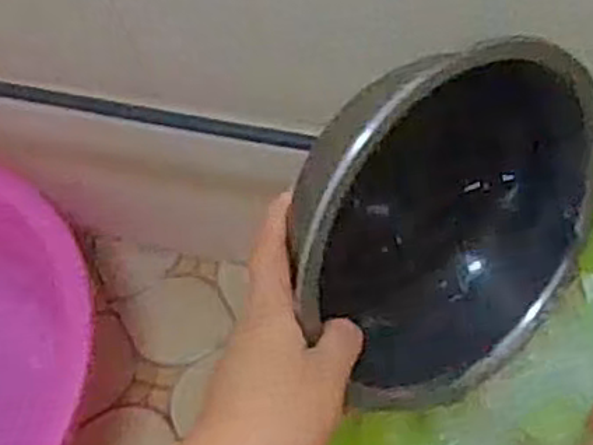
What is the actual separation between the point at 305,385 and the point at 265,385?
0.062ft

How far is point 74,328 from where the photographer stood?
84.0 cm

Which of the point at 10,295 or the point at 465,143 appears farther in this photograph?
the point at 10,295

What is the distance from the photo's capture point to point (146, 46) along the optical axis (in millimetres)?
689

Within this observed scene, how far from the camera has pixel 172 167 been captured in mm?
982

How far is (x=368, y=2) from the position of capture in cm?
60.1

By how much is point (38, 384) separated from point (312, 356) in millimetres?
613

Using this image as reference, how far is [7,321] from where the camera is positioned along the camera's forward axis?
976mm

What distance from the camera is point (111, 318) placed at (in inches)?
38.96

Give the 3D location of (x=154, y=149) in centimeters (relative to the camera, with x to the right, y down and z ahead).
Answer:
(-14.6, -7.6, 97.4)

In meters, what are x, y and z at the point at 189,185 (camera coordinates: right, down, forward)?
(-0.112, -0.039, 0.987)

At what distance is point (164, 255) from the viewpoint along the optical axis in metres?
0.997

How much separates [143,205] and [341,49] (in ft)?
1.340

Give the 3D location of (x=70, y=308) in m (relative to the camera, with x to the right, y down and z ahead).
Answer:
(-0.201, 0.077, 0.852)

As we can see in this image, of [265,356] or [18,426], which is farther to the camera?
[18,426]

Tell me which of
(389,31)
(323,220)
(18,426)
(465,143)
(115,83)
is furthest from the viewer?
(18,426)

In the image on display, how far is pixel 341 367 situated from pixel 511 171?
6.85 inches

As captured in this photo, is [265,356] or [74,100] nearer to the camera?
[265,356]

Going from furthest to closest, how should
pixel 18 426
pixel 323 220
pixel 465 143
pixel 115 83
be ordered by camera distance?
pixel 18 426
pixel 115 83
pixel 465 143
pixel 323 220

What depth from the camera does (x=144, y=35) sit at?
0.682m

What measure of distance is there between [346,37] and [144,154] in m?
0.397

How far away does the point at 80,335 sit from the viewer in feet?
2.719

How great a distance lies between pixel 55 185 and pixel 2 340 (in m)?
0.167
